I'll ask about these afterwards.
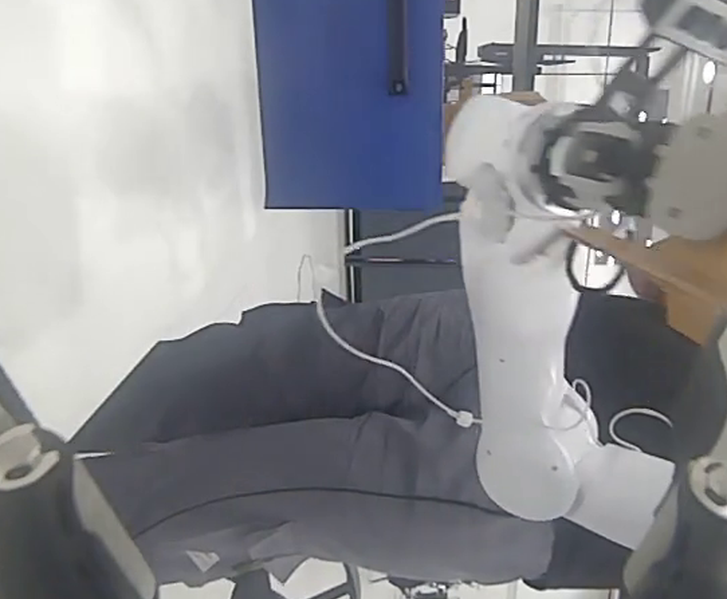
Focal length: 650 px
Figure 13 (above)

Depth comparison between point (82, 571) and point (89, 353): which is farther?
point (89, 353)
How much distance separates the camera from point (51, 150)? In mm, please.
308 mm
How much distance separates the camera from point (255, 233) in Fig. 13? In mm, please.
671 mm
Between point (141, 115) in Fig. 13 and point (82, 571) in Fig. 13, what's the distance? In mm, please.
378 mm
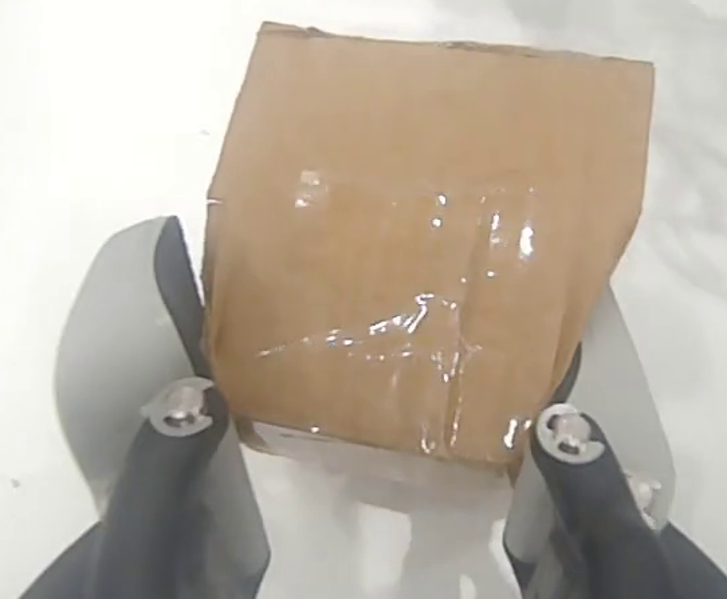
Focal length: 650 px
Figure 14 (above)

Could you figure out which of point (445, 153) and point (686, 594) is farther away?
point (445, 153)
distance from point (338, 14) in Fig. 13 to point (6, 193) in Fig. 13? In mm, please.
480 mm
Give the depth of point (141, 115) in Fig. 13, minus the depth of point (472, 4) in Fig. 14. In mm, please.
144 mm
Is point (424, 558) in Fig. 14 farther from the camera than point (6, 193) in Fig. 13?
no
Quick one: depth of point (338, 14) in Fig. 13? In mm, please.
663 mm
